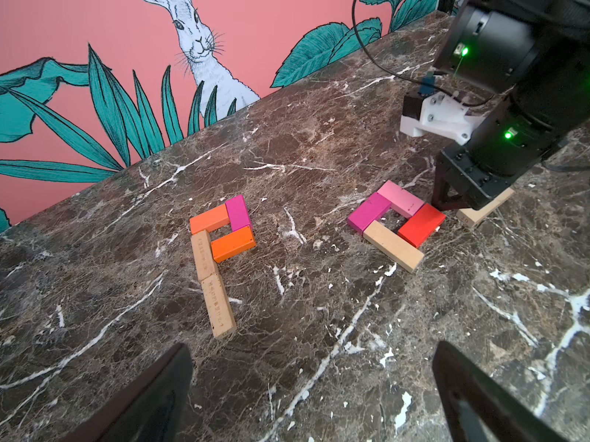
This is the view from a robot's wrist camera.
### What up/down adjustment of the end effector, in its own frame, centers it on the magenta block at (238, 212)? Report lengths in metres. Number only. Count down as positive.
0.083

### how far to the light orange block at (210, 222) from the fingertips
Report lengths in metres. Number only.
0.328

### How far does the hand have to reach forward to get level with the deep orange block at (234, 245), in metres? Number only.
0.236

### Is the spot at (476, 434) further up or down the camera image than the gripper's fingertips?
down

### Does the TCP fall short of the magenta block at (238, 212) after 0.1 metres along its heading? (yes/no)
yes

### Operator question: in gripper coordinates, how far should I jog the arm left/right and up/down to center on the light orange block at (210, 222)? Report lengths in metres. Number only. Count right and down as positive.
[-0.153, 0.096]

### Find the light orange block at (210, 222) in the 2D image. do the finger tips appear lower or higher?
lower

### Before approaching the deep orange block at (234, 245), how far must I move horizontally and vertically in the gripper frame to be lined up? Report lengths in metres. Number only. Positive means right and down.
[-0.107, 0.109]

